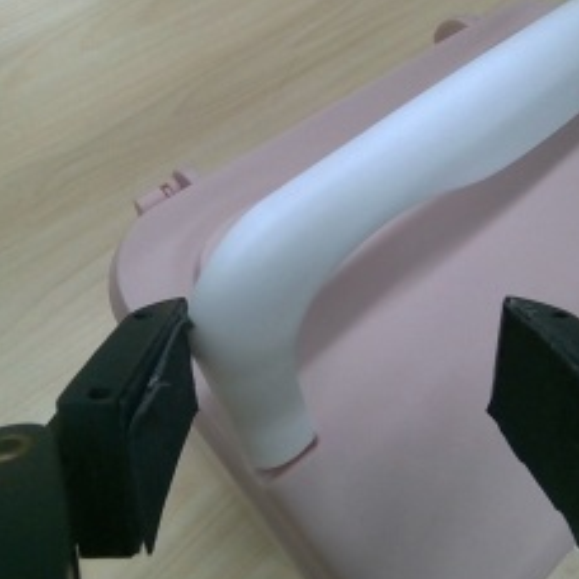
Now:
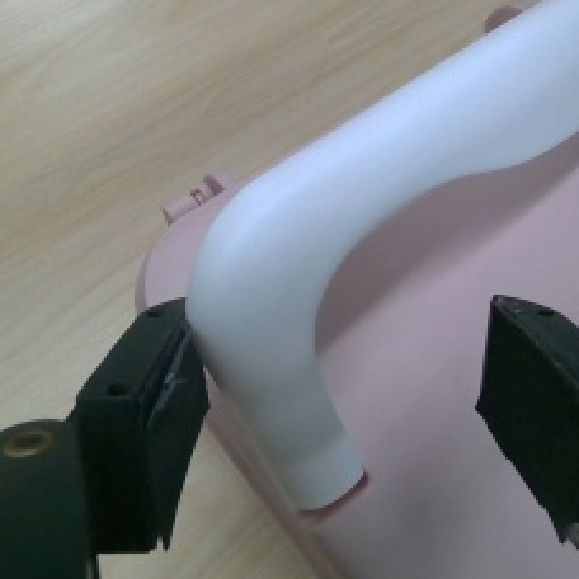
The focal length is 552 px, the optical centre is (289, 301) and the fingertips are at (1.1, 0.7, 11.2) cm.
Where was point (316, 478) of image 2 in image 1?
[272, 441]
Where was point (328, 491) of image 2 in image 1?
[287, 453]
